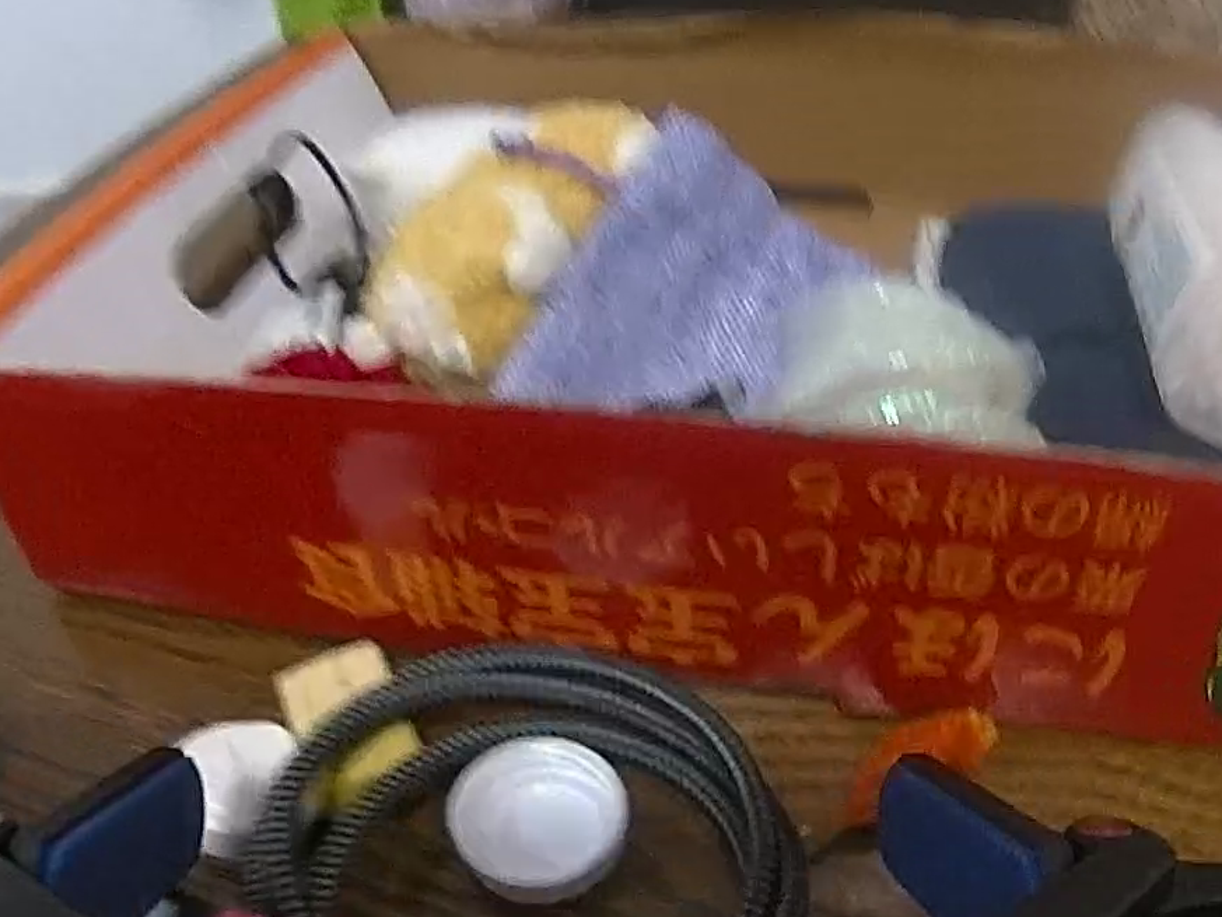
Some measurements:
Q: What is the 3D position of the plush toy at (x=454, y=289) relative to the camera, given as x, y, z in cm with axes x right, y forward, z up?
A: (-2.2, 24.4, 5.3)
